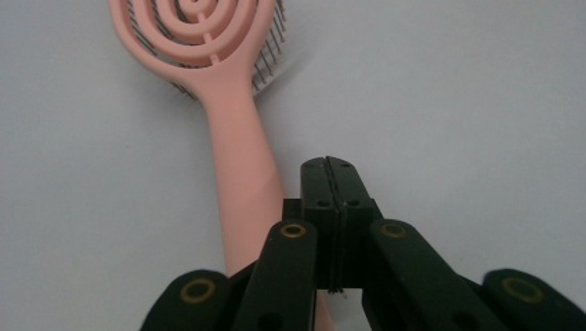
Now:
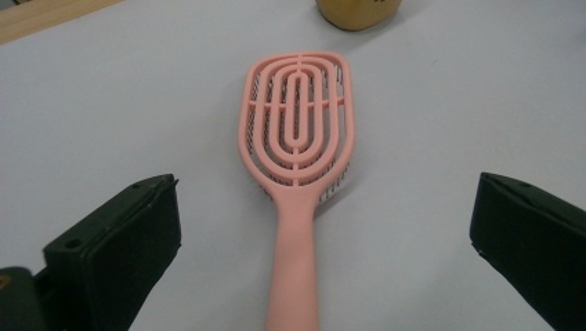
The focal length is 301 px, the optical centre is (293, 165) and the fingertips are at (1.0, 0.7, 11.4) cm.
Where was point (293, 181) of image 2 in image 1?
[211, 58]
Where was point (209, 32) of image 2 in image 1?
out of view
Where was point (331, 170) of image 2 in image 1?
[253, 23]
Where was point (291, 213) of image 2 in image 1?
[221, 101]
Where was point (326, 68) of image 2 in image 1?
out of view
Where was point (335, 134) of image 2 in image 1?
out of view
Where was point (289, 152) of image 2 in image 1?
[193, 21]
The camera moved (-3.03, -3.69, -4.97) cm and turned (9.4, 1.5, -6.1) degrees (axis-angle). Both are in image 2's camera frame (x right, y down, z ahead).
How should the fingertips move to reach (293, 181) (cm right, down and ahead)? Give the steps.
Match in image 1: (211, 58)
Lens distortion: small
Without the rotation = (211, 58) rotated by (-9.4, -1.5, 6.1) degrees = (215, 102)
Shift in y = 102 - 181 = -79 px
Pixels from centre = 102 - 165 = -63 px
Depth = (focal length · move down - pixels from centre · move ahead) / shift = (301 · (-3.69) - (-63) · (-4.97)) / (-79) = (-1110.69 - 313.11) / (-79) = -1423.8 / (-79) = 18.0 cm
Right of the camera = (x - centre x) · depth / focal length = (293 - 293) · 18.0 / 301 = 0.0 cm
Down from the camera = (y - centre y) · depth / focal length = (181 - 165) · 18.0 / 301 = 1.0 cm
From the fingertips = (right, down, depth) - fingertips = (0.0, 1.0, 18.0) - (1.0, 0.7, 11.4) = (-1.0, 0.3, 6.6) cm
Would closing now pinch that exact spot? no
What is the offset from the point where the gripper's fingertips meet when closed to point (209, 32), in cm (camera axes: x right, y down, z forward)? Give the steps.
Match in image 1: out of view, so can't triangulate
Estimated depth ≈ 27.9 cm
Right of the camera ≈ -7.8 cm
Down from the camera ≈ -12.5 cm
From the fingertips = (right, down, depth) - fingertips = (-7.8, -12.5, 27.9) - (1.0, 0.7, 11.4) = (-8.8, -13.2, 16.5) cm
Would closing now pinch that exact spot? no
